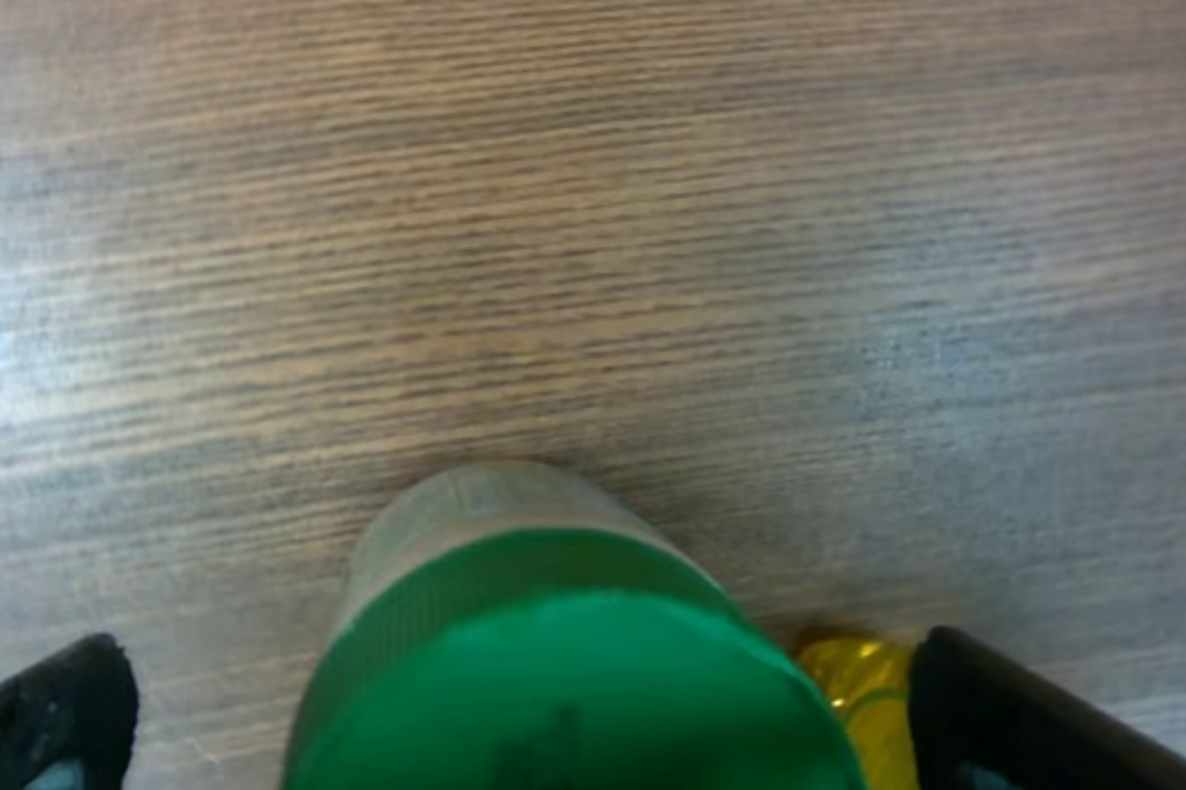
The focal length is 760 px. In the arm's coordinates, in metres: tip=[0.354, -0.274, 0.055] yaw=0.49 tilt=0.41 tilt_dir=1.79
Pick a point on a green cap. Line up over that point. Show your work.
Green cap: at (569, 686)
Going straight down, the gripper lands at: (517, 677)
Error right in the picture ≈ 0.003 m
Error up in the picture ≈ 0.008 m
Picture right, in the arm's axes = (cos(yaw), sin(yaw)) = (cos(0.49), sin(0.49)) = (0.882, 0.471)
Picture up, in the arm's axes = (-sin(yaw), cos(yaw)) = (-0.471, 0.882)
Move = error right * picture right + error up * picture up = 0.003 * (0.882, 0.471) + 0.008 * (-0.471, 0.882) = (-0.001, 0.008) m
Target = tip + move = (0.354, -0.274) + (-0.001, 0.008) = (0.353, -0.266) m
Distance to move = sqrt((-0.001)^2 + 0.008^2) = 0.008 m
Lined up to begin with (within 0.02 m)? 0.008 < 0.02, so yes
